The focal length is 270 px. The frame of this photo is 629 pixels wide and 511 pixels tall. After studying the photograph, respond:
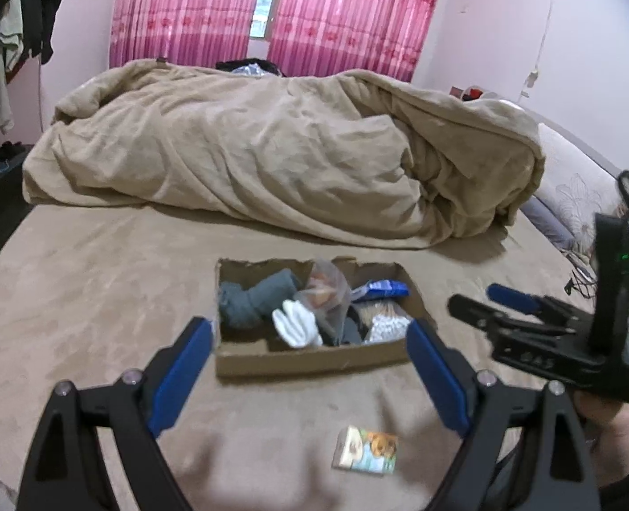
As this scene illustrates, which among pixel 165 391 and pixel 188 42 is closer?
pixel 165 391

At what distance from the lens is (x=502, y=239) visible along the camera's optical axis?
0.736m

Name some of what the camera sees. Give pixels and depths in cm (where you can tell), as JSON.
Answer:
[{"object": "bunched tan duvet", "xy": [292, 153], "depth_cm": 42.7}, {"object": "shallow cardboard box", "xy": [309, 360], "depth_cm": 25.9}, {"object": "small picture-printed pack", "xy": [367, 451], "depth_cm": 22.0}, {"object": "clear plastic bag", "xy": [329, 291]}, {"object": "white glove", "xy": [298, 329], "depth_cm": 25.4}, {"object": "blue packet", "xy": [381, 290], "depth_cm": 33.8}]

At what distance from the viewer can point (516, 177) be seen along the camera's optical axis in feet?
1.371

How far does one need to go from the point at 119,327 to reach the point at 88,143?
0.362 m

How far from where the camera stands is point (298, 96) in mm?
569

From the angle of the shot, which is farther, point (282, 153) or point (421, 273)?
point (421, 273)

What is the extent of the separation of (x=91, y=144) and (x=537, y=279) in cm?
114.4

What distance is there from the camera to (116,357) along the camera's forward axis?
234 millimetres

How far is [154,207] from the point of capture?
43.9cm

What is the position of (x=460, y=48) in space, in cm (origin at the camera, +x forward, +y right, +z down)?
(175.7, 141.2, -195.3)

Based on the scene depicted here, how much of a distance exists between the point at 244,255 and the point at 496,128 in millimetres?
481

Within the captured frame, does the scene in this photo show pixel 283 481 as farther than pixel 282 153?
No

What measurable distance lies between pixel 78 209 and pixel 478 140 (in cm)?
76.3

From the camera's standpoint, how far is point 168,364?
80mm

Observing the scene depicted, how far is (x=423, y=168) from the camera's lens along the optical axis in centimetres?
50.5

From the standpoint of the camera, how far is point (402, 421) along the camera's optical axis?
272mm

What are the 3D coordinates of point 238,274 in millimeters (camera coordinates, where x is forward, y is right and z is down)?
(323, -92, 23)
